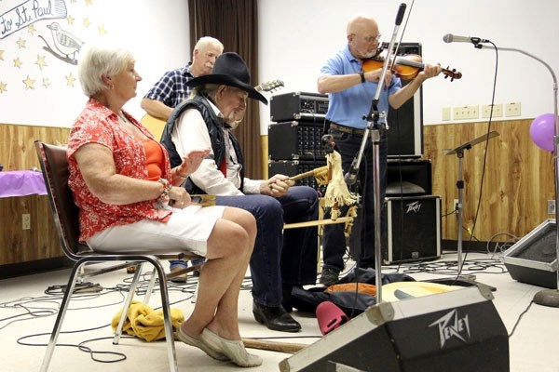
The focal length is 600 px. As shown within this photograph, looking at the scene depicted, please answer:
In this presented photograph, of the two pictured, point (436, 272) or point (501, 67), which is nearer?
point (436, 272)

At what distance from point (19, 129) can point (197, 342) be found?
2719 mm

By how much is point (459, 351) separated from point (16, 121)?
3603 millimetres

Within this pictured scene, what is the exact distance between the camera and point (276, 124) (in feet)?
14.4

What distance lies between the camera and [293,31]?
18.2ft

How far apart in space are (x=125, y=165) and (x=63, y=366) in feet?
2.34

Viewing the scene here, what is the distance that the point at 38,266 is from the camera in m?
4.14

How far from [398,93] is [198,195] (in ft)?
5.00

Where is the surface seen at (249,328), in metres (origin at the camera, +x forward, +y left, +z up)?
(2.33, 0.12, -0.55)

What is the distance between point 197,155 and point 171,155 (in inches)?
17.5

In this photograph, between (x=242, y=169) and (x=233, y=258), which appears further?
(x=242, y=169)

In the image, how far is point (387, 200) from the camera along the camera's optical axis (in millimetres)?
4113

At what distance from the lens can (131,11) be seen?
195 inches

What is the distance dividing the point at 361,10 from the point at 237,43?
127 centimetres

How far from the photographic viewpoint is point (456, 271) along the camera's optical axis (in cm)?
371

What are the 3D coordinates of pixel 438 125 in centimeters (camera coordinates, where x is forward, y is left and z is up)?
(479, -126, 49)

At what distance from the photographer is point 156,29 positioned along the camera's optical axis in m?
5.23

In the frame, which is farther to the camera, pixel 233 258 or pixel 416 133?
pixel 416 133

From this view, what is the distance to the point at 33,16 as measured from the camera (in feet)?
13.5

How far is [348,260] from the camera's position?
4.32 m

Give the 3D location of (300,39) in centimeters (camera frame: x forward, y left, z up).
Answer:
(550, -19, 134)

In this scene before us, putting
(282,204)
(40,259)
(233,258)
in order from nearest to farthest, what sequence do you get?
(233,258) < (282,204) < (40,259)

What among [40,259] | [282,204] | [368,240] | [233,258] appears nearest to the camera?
[233,258]
